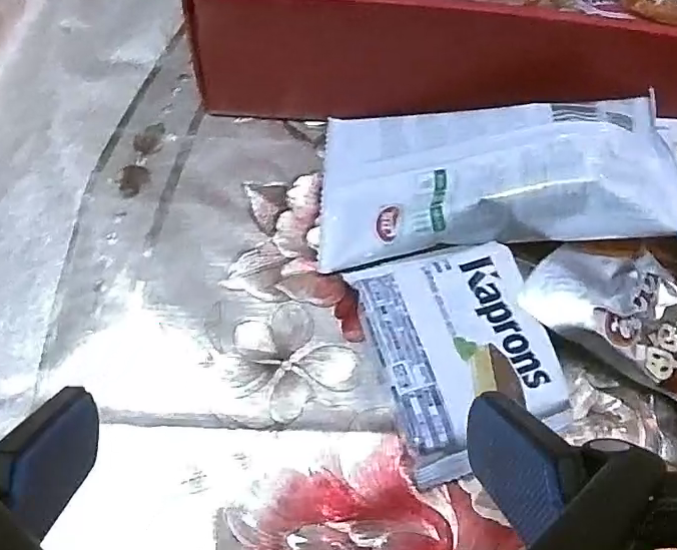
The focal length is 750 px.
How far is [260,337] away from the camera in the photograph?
265 millimetres

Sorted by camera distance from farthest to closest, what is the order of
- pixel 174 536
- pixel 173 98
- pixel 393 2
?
pixel 173 98 → pixel 393 2 → pixel 174 536

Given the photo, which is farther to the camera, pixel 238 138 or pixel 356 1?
pixel 238 138

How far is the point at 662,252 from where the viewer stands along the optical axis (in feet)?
0.907

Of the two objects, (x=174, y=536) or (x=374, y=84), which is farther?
(x=374, y=84)

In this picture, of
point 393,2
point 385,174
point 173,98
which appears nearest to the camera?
point 393,2

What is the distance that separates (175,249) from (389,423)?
10.4cm

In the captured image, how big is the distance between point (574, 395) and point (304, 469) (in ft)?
0.323

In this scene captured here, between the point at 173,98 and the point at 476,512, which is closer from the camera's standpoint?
the point at 476,512

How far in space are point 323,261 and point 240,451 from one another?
2.99 inches

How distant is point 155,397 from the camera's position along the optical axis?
0.253m

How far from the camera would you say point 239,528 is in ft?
0.763

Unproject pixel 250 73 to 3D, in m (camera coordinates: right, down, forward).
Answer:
(-0.035, -0.081, 0.292)

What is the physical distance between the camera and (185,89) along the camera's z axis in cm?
32.4

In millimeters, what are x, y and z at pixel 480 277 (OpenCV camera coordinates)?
(50, 1, 259)

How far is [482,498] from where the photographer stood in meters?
0.239

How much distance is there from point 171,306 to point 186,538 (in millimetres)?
86

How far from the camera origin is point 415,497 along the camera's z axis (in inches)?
9.42

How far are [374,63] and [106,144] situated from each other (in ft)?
0.391

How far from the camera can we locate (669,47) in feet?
0.851

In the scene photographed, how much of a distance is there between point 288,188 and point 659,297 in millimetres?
149

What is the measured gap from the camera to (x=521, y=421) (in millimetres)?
125

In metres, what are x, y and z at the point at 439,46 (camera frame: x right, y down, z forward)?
(0.039, -0.086, 0.272)
